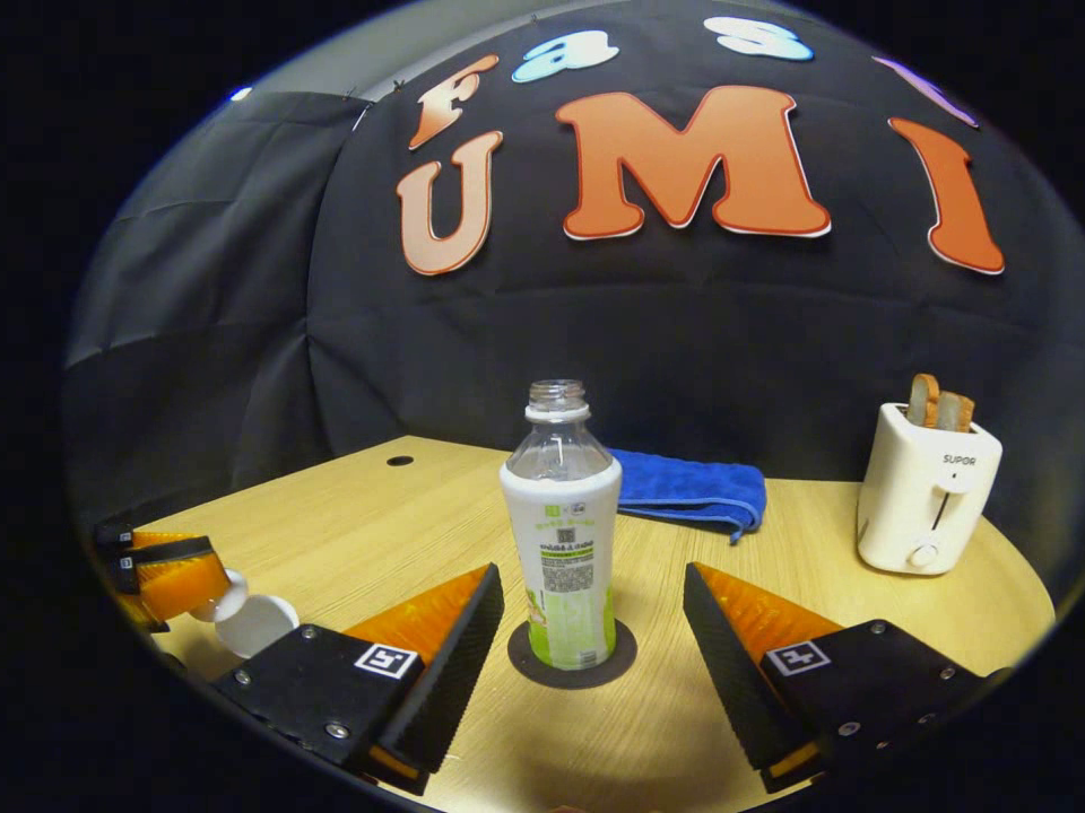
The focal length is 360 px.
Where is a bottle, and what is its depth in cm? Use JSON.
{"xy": [563, 531], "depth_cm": 15.0}
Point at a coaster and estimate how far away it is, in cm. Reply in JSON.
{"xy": [576, 678], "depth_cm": 18.6}
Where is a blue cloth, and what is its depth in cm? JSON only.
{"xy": [693, 488], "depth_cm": 40.4}
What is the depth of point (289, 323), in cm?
67.4
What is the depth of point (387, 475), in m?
0.545
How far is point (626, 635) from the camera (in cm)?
22.9
